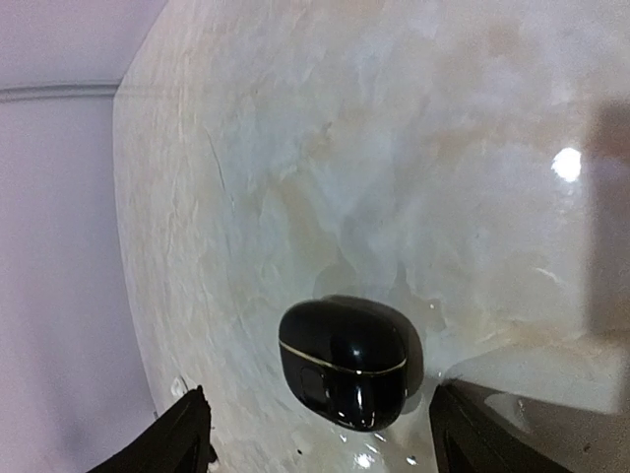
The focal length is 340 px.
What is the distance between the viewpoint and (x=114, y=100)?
0.51 metres

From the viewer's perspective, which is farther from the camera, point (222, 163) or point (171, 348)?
point (171, 348)

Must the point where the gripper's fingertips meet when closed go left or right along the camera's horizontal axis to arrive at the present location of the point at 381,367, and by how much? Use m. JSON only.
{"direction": "right", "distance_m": 0.018}

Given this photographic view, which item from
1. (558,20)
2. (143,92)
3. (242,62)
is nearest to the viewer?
(558,20)

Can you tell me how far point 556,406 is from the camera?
0.223 feet

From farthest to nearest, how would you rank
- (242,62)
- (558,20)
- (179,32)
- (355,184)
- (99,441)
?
(99,441) > (179,32) > (242,62) > (355,184) > (558,20)

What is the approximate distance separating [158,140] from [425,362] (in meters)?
0.29

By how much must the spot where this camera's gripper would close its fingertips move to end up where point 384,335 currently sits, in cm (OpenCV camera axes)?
(1.9, -2.3, 0.4)

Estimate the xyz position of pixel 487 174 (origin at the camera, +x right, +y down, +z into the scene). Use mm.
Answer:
(45, -16, 80)

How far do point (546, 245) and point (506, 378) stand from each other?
0.04 m

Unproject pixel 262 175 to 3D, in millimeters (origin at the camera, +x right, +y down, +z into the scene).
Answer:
(-26, -28, 158)

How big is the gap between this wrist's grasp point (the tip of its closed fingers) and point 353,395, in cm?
1.1

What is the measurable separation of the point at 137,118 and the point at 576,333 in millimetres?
443

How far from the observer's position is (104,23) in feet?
1.02

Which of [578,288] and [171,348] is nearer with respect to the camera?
[578,288]

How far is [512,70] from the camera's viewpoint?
0.225 ft

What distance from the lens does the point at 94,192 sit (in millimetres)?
564

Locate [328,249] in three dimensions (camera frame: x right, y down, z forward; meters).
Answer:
(0.005, 0.006, 0.130)

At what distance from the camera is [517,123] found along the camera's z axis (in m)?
0.07

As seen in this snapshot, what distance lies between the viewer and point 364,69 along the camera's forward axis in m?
0.10

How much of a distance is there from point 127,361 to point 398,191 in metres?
0.74

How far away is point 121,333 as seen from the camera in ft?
2.02

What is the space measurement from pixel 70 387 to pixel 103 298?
22.4 centimetres

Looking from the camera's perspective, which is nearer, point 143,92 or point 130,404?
point 143,92

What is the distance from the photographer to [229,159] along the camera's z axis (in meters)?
0.18

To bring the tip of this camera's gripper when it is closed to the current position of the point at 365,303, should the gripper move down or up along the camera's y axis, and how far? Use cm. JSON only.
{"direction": "up", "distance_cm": 2.8}

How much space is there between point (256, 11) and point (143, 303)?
17.40 inches
